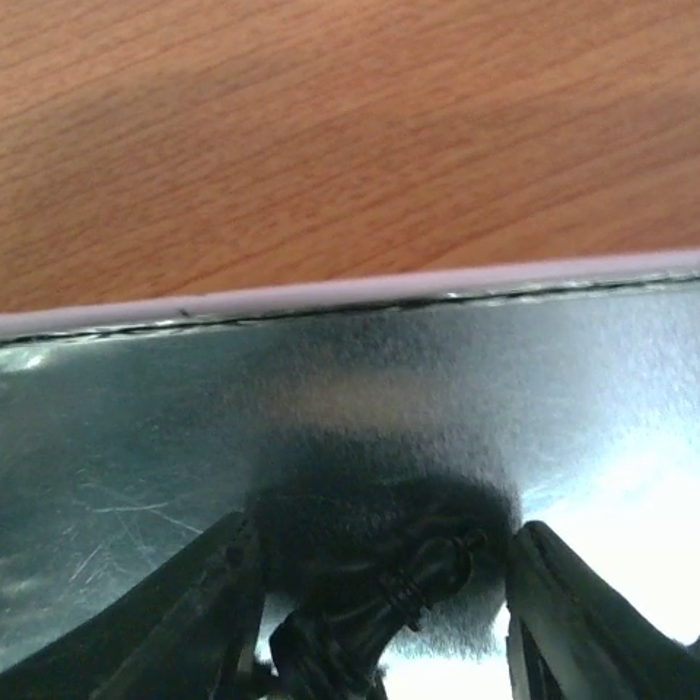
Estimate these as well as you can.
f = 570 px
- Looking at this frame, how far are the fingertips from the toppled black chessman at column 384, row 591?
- 1.1 centimetres.
